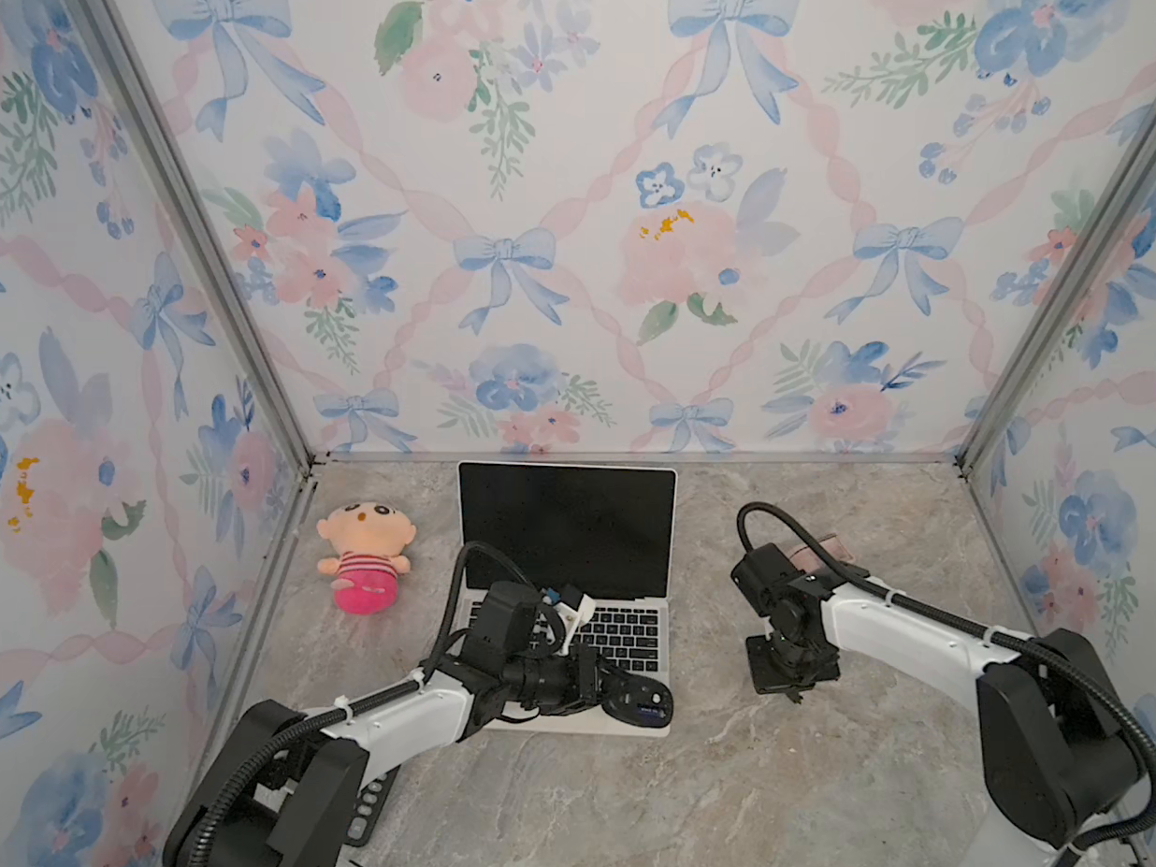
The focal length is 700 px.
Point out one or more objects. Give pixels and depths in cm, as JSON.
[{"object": "pink plush doll", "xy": [368, 540], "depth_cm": 103.5}]
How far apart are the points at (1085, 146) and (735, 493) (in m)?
0.638
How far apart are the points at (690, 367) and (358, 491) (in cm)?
59.0
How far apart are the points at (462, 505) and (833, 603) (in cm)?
53.8
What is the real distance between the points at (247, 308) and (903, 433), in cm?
108.2
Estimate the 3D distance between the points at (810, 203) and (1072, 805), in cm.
76.9
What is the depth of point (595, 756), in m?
0.899
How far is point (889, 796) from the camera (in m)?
0.867
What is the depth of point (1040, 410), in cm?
108.1
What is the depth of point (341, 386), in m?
1.145
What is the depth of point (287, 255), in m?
0.970
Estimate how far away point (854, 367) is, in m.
1.123
